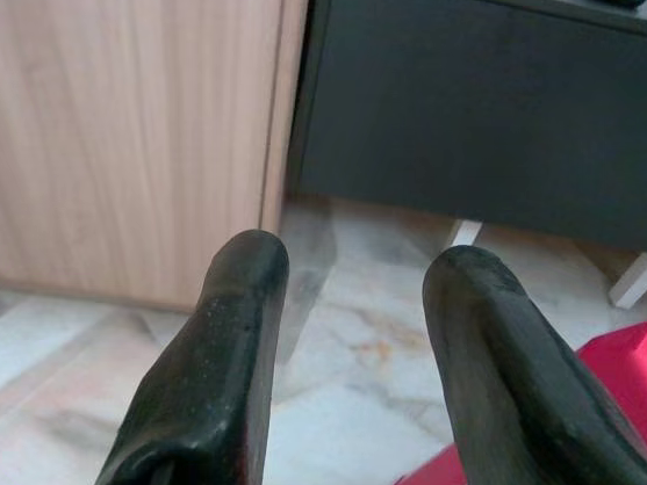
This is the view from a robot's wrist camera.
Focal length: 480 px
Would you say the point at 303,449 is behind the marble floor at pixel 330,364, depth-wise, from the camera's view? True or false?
false
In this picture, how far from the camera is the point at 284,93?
486 mm
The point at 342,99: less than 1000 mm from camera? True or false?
true
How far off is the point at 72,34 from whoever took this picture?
452 mm
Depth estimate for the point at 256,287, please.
80 mm
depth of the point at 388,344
863 mm
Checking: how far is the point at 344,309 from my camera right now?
905 mm
